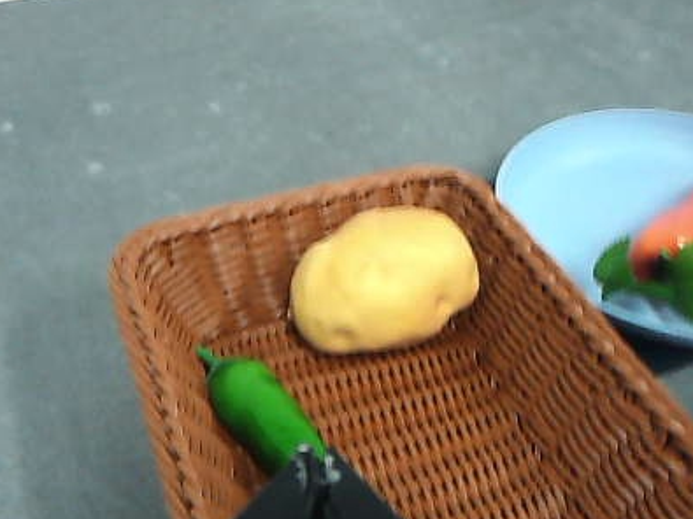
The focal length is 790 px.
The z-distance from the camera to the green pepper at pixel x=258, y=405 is 0.329 m.
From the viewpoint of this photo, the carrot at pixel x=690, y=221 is 0.460 m away.
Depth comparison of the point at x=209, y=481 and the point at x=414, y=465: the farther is the point at x=414, y=465.
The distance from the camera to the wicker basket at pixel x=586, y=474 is 0.331 m.
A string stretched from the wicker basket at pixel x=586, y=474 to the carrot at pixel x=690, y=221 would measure 0.193 m.
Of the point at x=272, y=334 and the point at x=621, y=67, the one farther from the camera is the point at x=621, y=67.
